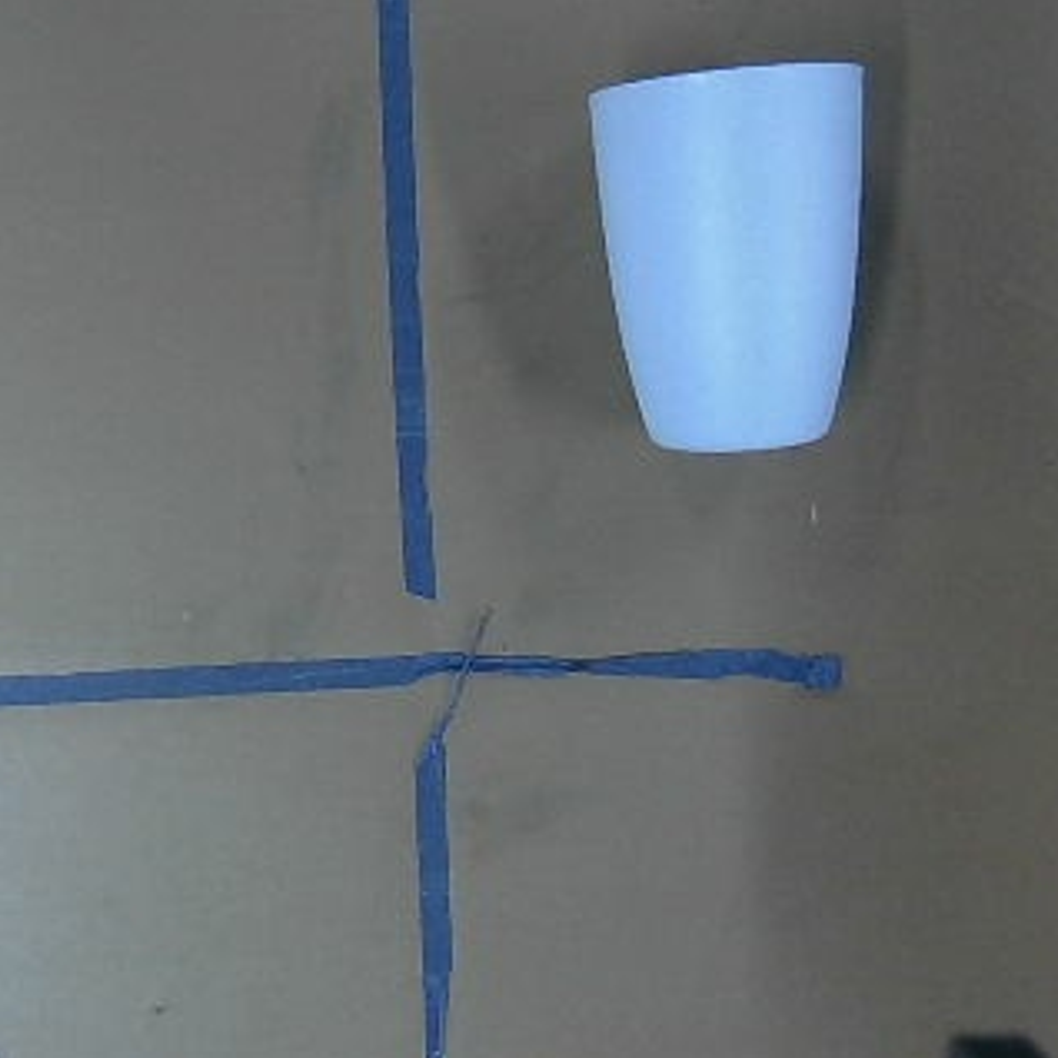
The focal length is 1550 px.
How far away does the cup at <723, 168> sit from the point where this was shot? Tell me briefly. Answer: Looking through the camera, the cup at <723, 168> is about 43.1 cm away.
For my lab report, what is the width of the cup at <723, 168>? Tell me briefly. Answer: A grasp on the cup at <723, 168> requires a jaw opening of about 7.0 cm.
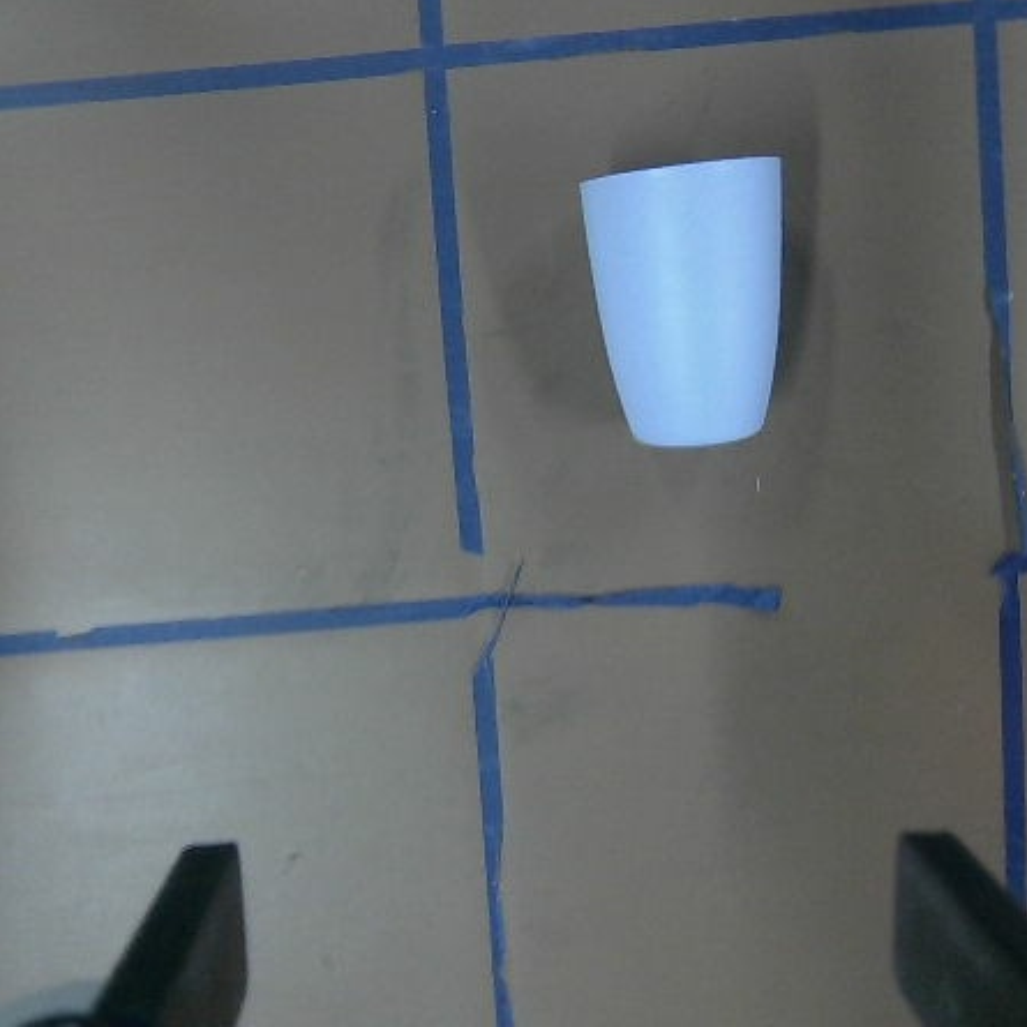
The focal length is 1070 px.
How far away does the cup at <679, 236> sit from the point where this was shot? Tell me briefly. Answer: Looking through the camera, the cup at <679, 236> is about 40.5 cm away.
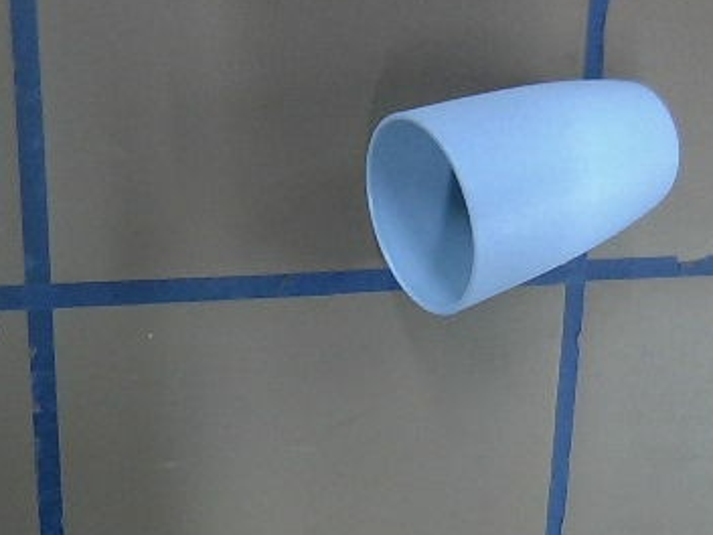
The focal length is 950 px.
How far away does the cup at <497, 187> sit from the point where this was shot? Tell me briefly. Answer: Looking through the camera, the cup at <497, 187> is about 33.3 cm away.
